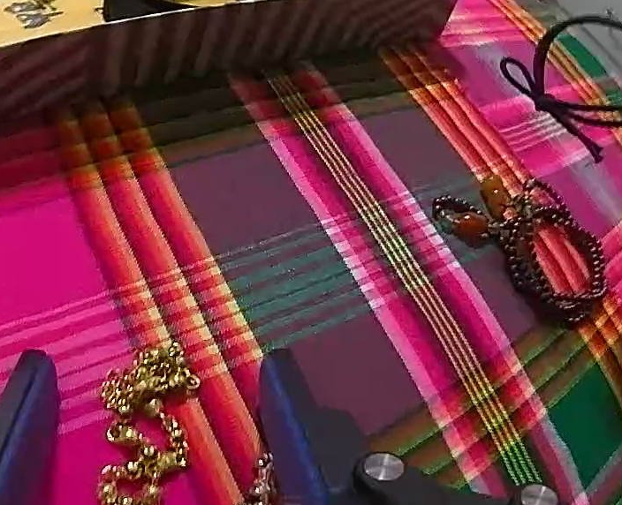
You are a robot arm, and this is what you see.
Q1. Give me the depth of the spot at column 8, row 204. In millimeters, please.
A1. 136 mm.

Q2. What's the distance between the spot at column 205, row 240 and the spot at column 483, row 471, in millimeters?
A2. 106 mm.

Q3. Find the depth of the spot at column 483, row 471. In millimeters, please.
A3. 143 mm.

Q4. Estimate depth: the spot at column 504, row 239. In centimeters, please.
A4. 19.0 cm.

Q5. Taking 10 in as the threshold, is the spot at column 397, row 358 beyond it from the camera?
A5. No.

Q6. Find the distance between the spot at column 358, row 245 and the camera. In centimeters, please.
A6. 16.9 cm.

